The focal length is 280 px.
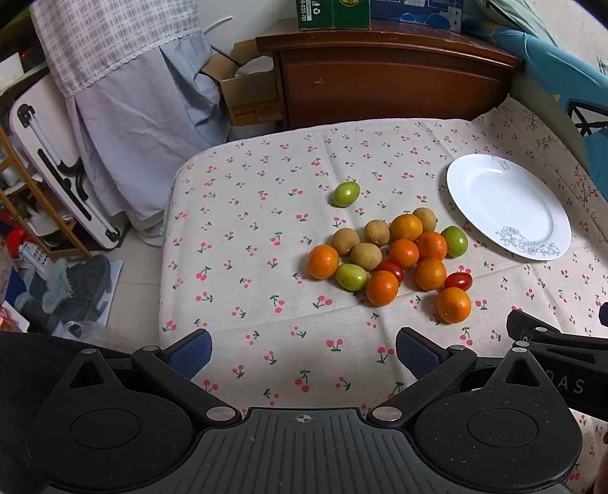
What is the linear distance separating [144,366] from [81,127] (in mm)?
685

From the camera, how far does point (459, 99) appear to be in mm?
420

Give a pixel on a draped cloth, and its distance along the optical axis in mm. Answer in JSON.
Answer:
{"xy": [125, 98], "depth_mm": 432}

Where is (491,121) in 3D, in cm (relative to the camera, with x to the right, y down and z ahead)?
(36.0, -27.3, 41.0)

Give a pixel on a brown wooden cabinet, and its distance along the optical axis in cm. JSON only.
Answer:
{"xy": [388, 87], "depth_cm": 42.4}

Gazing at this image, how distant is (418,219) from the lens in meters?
0.274

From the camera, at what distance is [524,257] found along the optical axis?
0.265m

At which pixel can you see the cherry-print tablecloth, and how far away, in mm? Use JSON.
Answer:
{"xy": [266, 235], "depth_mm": 315}

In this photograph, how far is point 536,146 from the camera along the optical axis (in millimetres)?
330

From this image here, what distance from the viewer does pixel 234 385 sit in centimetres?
22.3

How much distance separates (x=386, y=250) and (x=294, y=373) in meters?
0.155

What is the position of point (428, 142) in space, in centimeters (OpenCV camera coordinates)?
(20.2, -19.6, 40.2)

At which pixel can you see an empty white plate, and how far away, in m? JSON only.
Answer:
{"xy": [507, 205], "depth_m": 0.311}

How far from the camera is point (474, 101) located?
415mm

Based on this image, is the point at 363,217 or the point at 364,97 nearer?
the point at 363,217

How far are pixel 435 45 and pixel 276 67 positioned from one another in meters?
0.278

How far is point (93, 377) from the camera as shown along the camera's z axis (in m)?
0.072

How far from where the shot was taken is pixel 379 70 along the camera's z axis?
1.307 ft

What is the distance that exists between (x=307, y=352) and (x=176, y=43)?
636 millimetres

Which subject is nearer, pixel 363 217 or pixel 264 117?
pixel 363 217

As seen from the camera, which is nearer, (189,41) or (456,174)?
(456,174)
